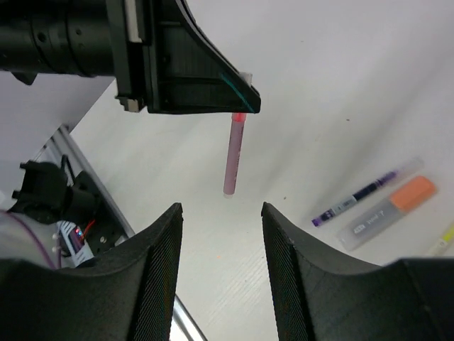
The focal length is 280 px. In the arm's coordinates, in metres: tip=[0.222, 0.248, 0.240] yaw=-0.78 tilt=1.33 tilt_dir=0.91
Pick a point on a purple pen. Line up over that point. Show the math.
Purple pen: pixel (415, 163)
Going straight down, the gripper lands at: (307, 260)
Offset right in the picture ~ 0.138 m
Offset up in the picture ~ 0.099 m
Picture right, in the arm's axes = (cos(yaw), sin(yaw)) = (cos(-0.78), sin(-0.78)) = (0.711, -0.703)
Picture up, in the arm's axes = (-sin(yaw), cos(yaw)) = (0.703, 0.711)
Move = offset right * picture right + offset up * picture up = 0.138 * (0.711, -0.703) + 0.099 * (0.703, 0.711) = (0.168, -0.027) m
Goal = tip + move = (0.222, 0.248) + (0.168, -0.027) = (0.390, 0.221) m
Distance to move = sqrt(0.168**2 + (-0.027)**2) = 0.170 m
Lined up to begin with (within 0.02 m)? 0.170 >= 0.02, so no
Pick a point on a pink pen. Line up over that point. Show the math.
Pink pen: pixel (238, 117)
Going straight down, the gripper lands at: (307, 260)
Offset right in the picture ~ -0.007 m
Offset up in the picture ~ 0.091 m
Picture right, in the arm's axes = (cos(yaw), sin(yaw)) = (cos(-0.78), sin(-0.78)) = (0.711, -0.703)
Picture up, in the arm's axes = (-sin(yaw), cos(yaw)) = (0.703, 0.711)
Move = offset right * picture right + offset up * picture up = -0.007 * (0.711, -0.703) + 0.091 * (0.703, 0.711) = (0.059, 0.070) m
Goal = tip + move = (0.222, 0.248) + (0.059, 0.070) = (0.281, 0.318) m
Distance to move = sqrt(0.059**2 + 0.070**2) = 0.092 m
Lined up to begin with (within 0.02 m)? 0.092 >= 0.02, so no
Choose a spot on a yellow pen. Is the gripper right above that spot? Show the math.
Yellow pen: pixel (443, 243)
Going straight down, the gripper lands at: (307, 260)
Offset right in the picture ~ 0.141 m
Offset up in the picture ~ 0.008 m
Picture right, in the arm's axes = (cos(yaw), sin(yaw)) = (cos(-0.78), sin(-0.78)) = (0.711, -0.703)
Picture up, in the arm's axes = (-sin(yaw), cos(yaw)) = (0.703, 0.711)
Move = offset right * picture right + offset up * picture up = 0.141 * (0.711, -0.703) + 0.008 * (0.703, 0.711) = (0.106, -0.093) m
Goal = tip + move = (0.222, 0.248) + (0.106, -0.093) = (0.328, 0.155) m
Distance to move = sqrt(0.106**2 + (-0.093)**2) = 0.141 m
Lined up (within 0.02 m)? 0.141 >= 0.02, so no
